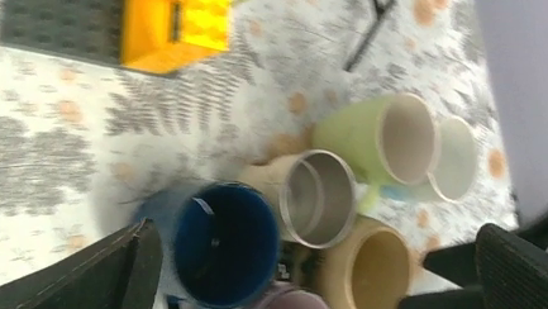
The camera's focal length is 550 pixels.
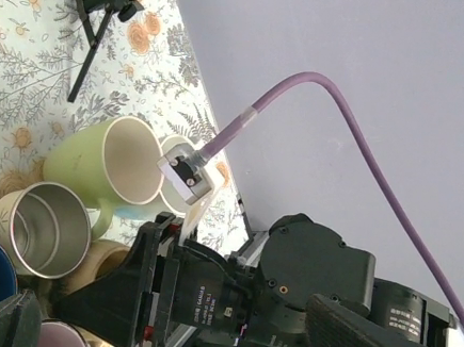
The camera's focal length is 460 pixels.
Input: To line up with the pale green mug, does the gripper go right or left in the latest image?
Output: left
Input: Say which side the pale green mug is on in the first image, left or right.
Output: right
